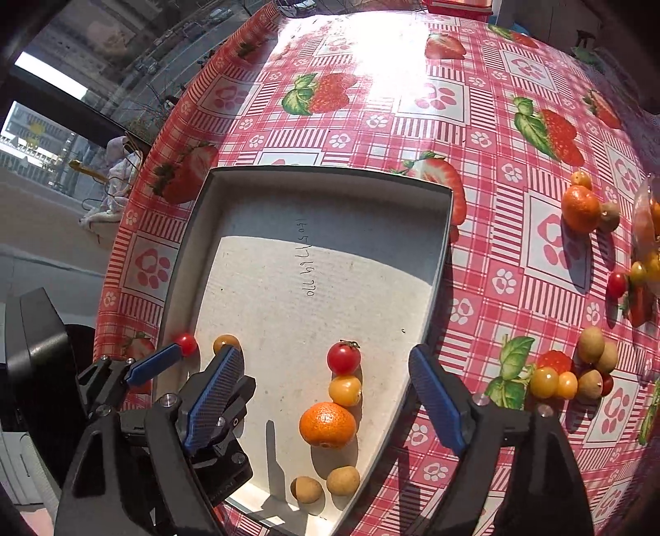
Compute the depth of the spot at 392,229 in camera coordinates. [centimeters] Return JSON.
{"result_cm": 17.6}
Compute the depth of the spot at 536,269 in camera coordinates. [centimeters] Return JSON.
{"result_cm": 13.9}
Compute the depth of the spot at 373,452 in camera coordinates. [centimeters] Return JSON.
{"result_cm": 15.4}
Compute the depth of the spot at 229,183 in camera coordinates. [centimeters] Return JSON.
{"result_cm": 21.9}
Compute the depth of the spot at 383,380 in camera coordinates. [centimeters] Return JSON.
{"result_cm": 16.3}
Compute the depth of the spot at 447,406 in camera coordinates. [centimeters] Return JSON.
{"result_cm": 7.2}
